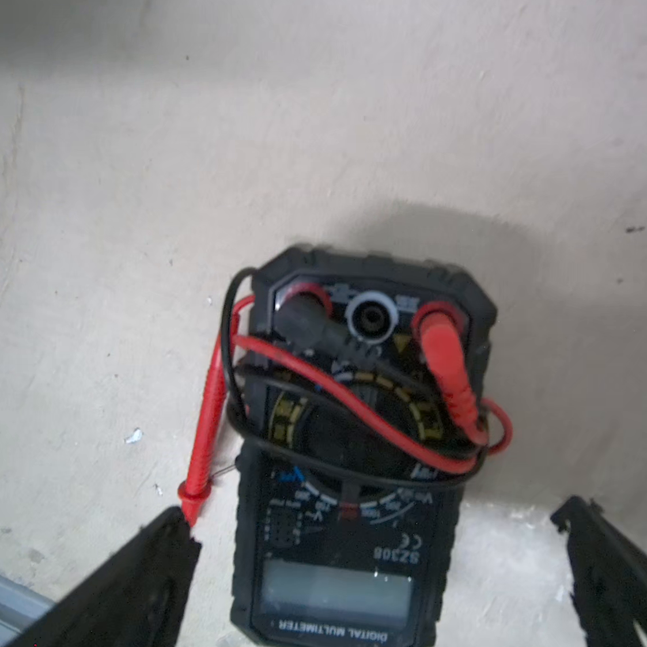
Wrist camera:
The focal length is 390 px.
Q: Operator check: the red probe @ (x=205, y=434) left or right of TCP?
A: Left
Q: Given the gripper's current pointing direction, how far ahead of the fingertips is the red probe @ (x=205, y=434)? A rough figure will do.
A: 5 centimetres
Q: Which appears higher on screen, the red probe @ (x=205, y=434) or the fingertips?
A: The red probe @ (x=205, y=434)
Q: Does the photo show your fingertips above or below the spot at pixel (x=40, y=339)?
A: Below
